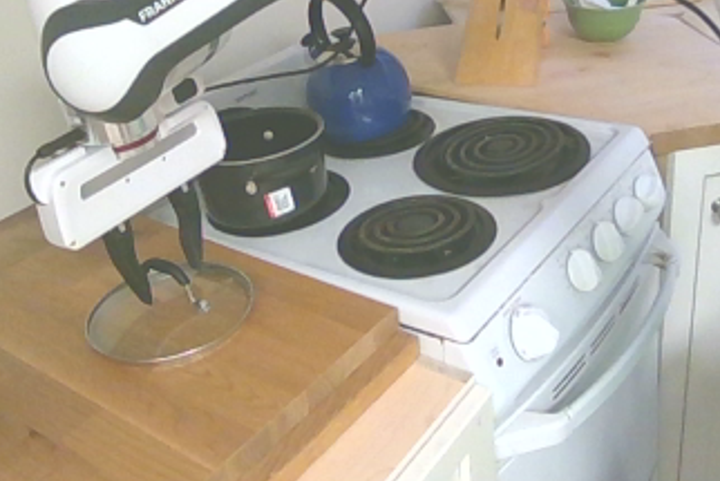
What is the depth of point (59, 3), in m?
0.755
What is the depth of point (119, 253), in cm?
84.7
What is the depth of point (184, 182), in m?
0.897
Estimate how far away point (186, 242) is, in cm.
92.1
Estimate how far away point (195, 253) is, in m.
0.920
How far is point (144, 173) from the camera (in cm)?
84.9
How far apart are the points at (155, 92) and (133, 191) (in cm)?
19.5
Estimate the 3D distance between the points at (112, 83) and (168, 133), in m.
0.209
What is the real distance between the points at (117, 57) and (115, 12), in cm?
3.3
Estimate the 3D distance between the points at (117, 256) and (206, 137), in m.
0.144
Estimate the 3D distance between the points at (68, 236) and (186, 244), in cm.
15.3
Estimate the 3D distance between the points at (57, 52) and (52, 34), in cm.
1.5
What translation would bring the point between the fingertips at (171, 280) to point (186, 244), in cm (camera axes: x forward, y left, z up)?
1.2, -1.3, 3.5
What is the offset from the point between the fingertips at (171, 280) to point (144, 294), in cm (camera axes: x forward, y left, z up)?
-3.9, 1.6, -0.6
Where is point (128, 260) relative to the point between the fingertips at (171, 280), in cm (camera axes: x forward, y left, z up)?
-5.8, 2.5, 2.9
